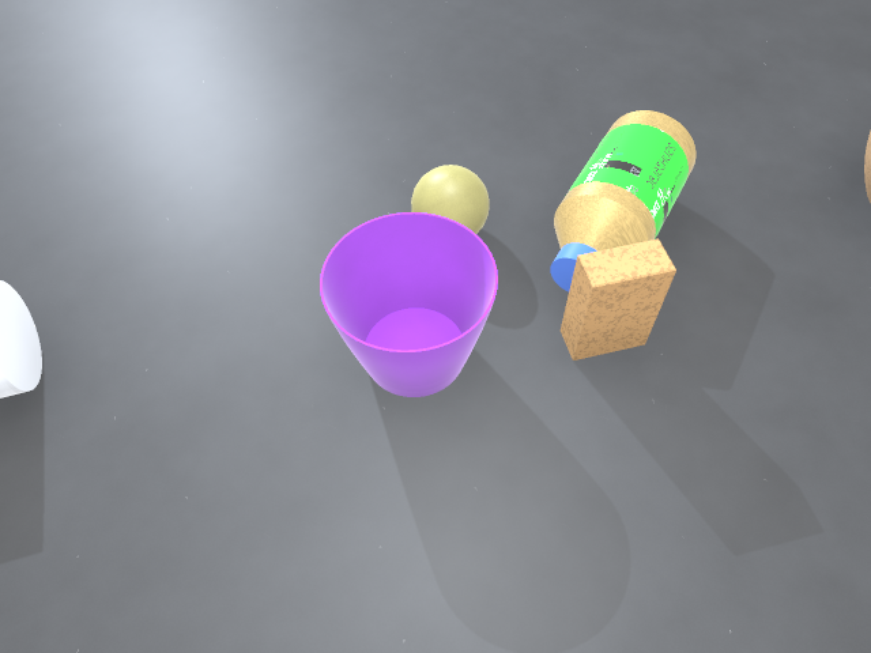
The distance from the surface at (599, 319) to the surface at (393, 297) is 4.7 inches.
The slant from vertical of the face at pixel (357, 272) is 12 deg.
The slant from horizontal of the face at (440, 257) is 78 deg.
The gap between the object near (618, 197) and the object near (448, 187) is 1.6 inches.
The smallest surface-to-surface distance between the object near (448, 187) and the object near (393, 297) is 1.4 inches.
